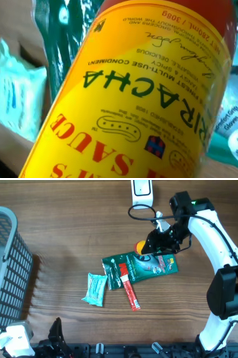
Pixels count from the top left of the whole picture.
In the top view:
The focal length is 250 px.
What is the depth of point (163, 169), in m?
0.064
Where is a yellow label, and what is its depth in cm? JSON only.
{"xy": [139, 99], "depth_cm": 6.7}
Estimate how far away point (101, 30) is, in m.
0.086
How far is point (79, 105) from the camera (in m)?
0.070
